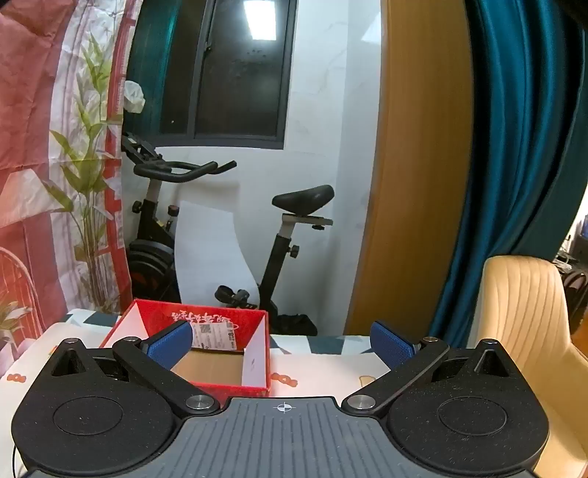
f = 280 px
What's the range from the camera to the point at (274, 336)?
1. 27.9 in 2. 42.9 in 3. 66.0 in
1
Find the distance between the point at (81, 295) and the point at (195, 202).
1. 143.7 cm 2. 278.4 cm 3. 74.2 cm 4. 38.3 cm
3
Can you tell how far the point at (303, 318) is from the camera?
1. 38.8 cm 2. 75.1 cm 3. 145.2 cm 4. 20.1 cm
3
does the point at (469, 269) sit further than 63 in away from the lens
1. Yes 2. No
2
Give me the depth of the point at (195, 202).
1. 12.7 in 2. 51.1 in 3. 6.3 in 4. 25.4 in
2
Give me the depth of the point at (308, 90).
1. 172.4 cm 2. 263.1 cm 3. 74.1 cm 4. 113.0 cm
4
